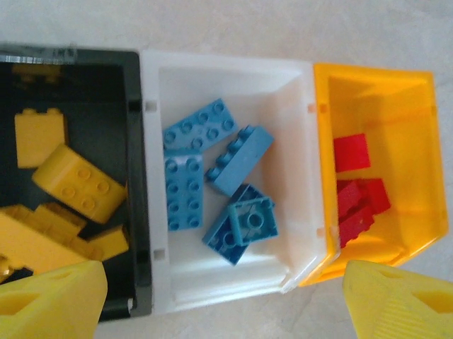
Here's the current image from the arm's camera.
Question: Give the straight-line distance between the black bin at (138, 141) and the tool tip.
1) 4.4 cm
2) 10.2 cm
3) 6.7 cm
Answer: 2

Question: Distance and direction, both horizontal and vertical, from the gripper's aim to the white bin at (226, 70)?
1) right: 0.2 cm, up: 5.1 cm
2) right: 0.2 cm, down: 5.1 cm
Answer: 1

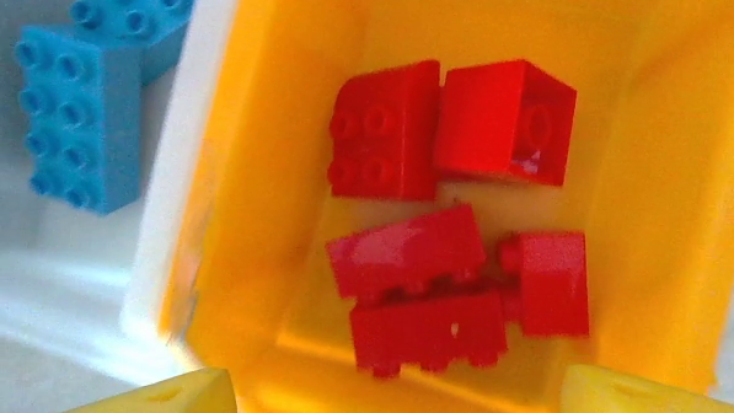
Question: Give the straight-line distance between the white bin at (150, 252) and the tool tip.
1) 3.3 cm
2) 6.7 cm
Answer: 2

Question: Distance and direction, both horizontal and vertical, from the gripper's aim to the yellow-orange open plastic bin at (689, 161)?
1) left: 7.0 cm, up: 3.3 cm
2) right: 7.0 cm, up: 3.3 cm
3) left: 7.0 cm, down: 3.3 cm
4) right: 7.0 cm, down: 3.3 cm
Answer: 2

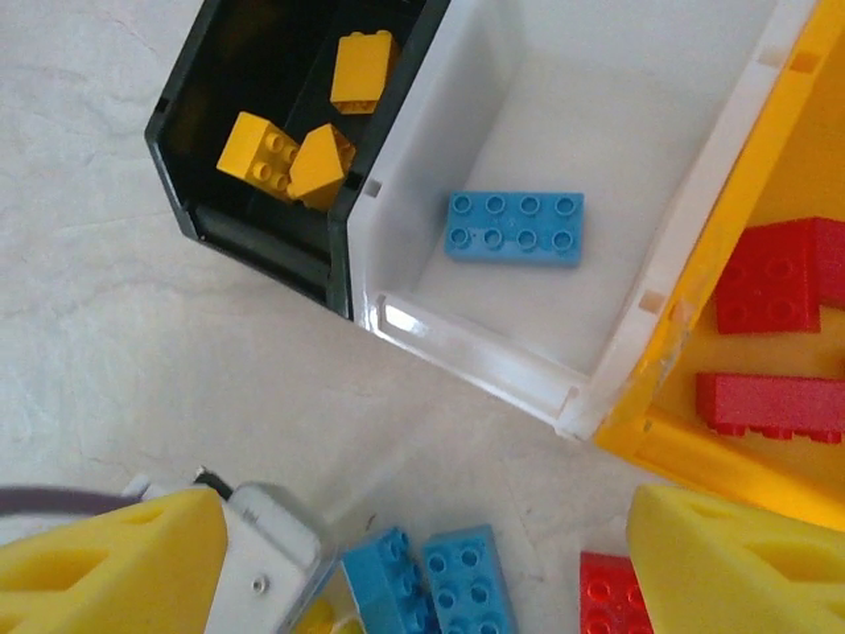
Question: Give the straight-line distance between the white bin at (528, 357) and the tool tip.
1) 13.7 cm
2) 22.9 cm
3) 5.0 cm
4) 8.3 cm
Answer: 1

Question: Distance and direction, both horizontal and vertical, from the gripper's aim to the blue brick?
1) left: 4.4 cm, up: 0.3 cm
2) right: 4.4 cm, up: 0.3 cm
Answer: 2

